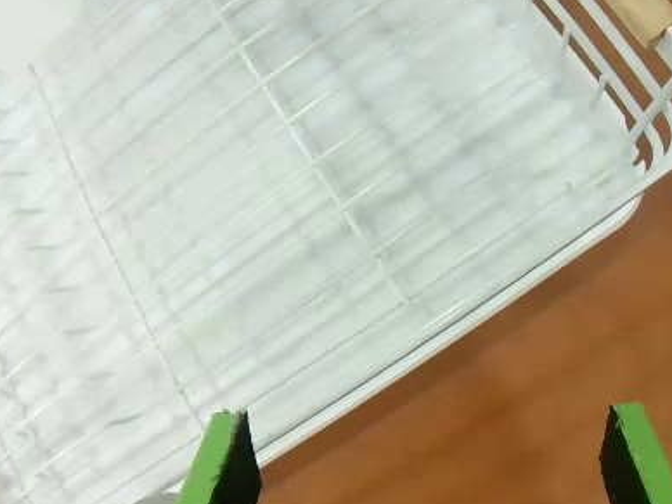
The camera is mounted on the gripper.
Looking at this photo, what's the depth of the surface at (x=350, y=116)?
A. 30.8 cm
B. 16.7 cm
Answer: A.
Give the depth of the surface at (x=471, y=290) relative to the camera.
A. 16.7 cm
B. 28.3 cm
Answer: B.
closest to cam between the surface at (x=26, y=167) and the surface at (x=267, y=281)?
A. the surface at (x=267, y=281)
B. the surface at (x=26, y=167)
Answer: A.
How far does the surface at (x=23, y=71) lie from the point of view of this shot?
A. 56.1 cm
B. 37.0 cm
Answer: B.
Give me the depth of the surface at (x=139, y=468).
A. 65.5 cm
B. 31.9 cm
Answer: B.
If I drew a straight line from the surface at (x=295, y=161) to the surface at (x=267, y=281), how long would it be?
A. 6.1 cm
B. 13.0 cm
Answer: A.
